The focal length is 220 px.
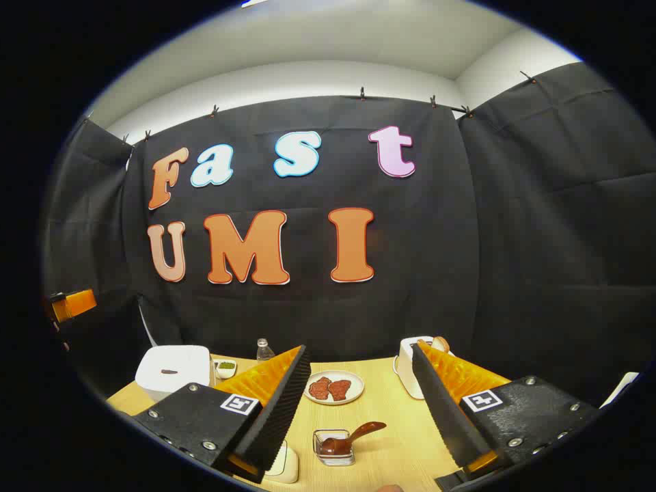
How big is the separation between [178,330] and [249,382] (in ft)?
3.788

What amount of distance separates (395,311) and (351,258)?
1.006 feet

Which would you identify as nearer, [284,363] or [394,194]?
[284,363]

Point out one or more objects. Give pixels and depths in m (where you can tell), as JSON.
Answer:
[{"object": "wooden spoon", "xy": [345, 445]}, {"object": "worktop", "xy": [390, 410], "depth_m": 0.428}]

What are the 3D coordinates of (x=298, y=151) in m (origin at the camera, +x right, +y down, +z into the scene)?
(-0.134, -0.443, 0.831)

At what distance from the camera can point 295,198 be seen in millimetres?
831

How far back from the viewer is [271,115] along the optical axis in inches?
32.85

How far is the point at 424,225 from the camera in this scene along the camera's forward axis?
813 mm

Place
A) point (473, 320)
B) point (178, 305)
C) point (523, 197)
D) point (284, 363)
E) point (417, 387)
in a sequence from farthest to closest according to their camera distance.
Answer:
1. point (178, 305)
2. point (473, 320)
3. point (523, 197)
4. point (417, 387)
5. point (284, 363)

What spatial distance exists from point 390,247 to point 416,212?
0.193 m

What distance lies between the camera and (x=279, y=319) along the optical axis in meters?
0.839

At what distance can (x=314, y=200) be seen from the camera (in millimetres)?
830

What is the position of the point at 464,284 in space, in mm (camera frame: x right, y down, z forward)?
(574, 187, 790)

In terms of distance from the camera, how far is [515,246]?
580 millimetres

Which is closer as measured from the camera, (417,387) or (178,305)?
(417,387)

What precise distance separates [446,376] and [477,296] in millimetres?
914

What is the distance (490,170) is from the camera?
26.92 inches

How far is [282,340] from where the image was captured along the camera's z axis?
84.0 cm
